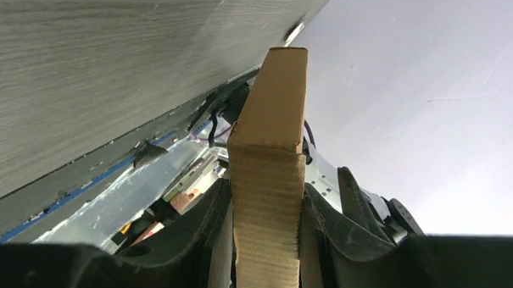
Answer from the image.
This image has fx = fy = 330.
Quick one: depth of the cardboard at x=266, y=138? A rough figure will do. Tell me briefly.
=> Maybe 12 centimeters.
